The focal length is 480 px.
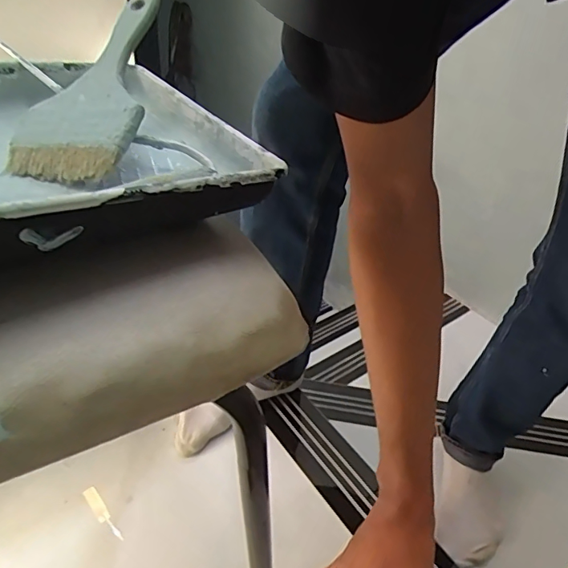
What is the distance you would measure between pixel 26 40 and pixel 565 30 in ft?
2.980

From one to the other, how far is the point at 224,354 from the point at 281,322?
4.7 centimetres

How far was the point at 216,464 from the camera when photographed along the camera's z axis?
2.432ft

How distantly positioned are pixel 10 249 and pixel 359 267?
0.244 metres

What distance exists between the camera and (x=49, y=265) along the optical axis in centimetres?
26.4

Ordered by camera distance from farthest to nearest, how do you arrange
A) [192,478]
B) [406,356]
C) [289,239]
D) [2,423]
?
1. [192,478]
2. [289,239]
3. [406,356]
4. [2,423]

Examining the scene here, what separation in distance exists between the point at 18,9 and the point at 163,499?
0.843 metres

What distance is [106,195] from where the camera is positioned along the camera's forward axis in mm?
252

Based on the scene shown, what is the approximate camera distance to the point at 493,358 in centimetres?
71.8

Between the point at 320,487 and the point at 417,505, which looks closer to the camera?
the point at 417,505

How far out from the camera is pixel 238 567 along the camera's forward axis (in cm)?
66.6

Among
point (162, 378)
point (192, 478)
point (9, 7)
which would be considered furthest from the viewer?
point (9, 7)

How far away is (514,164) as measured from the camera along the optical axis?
2.864ft

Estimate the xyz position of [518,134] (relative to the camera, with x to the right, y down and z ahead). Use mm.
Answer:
(421, -268, 855)

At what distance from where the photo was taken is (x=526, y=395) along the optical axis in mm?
684

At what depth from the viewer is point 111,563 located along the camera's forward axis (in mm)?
627

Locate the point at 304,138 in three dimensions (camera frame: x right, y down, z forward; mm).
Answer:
(23, -161, 533)

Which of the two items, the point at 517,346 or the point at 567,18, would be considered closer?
the point at 517,346

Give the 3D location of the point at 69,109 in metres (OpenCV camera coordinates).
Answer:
(-0.152, -0.123, 0.346)

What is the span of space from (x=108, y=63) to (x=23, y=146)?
0.090 metres

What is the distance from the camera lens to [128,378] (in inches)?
10.01

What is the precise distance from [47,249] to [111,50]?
0.645 ft
